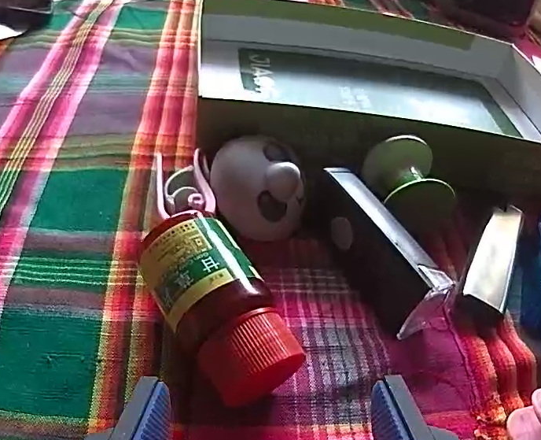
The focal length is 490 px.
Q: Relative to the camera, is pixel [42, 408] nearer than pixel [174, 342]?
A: Yep
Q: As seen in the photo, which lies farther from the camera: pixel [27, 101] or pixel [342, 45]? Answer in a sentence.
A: I'd go with pixel [342, 45].
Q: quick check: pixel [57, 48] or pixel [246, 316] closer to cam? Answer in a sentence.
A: Pixel [246, 316] is nearer.
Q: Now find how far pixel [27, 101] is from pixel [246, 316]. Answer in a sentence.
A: It's about 19.4 cm.
